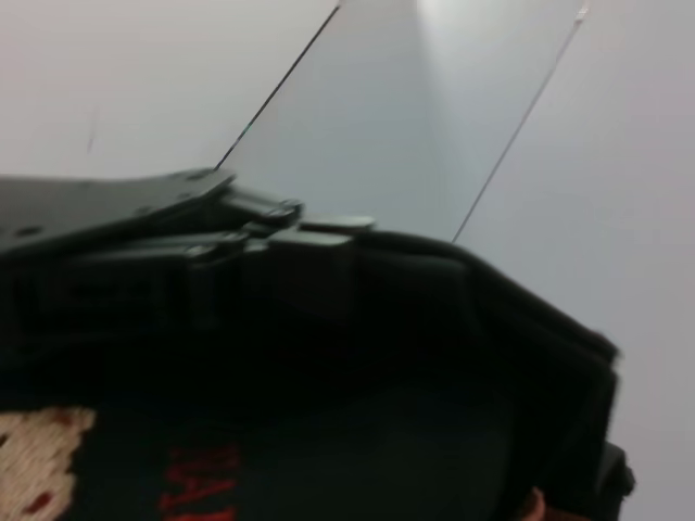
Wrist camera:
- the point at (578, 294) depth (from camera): 62.2 centimeters.
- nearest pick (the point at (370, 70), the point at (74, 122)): The point at (74, 122).
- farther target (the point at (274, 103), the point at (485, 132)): The point at (274, 103).
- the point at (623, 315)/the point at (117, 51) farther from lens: The point at (117, 51).
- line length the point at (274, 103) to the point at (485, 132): 37.0 centimeters.
